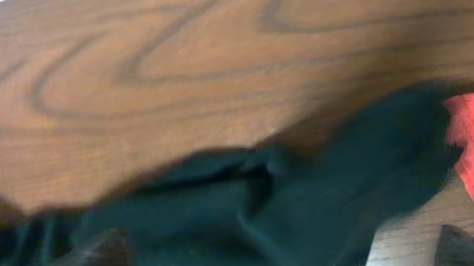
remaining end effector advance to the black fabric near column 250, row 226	154 mm
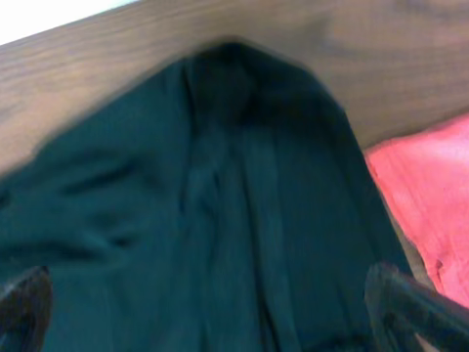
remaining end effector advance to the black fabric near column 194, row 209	136 mm
